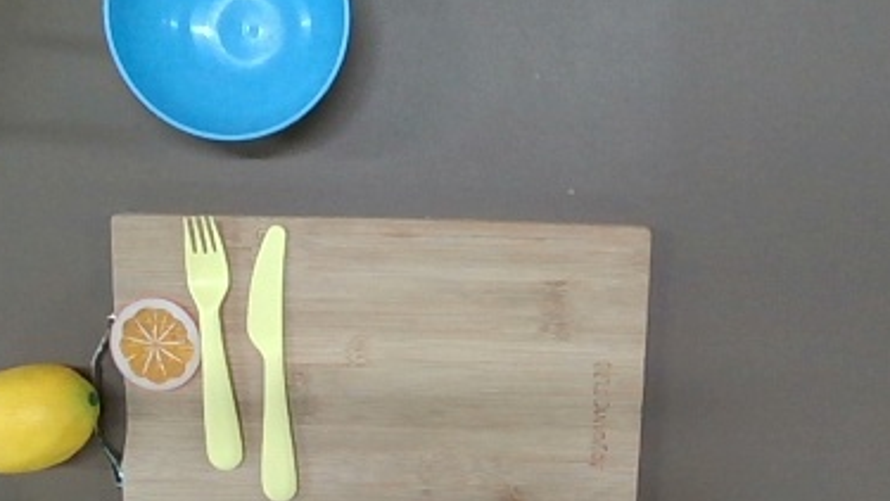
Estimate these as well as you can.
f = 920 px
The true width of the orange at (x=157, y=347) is 5.3 cm.
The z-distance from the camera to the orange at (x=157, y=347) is 56.6 cm.
